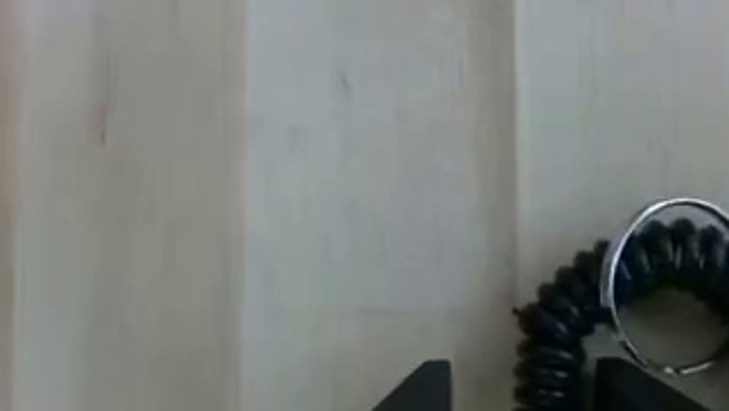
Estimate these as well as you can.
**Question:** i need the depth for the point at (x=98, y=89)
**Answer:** The point at (x=98, y=89) sits about 129 millimetres away.

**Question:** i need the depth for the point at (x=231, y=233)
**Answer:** The point at (x=231, y=233) sits about 118 millimetres away.

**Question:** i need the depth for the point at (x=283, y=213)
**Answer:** The point at (x=283, y=213) sits about 116 millimetres away.

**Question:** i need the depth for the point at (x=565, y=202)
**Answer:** The point at (x=565, y=202) sits about 102 millimetres away.

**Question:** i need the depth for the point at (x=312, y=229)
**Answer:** The point at (x=312, y=229) sits about 114 millimetres away.

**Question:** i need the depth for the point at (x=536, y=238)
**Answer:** The point at (x=536, y=238) sits about 102 millimetres away.

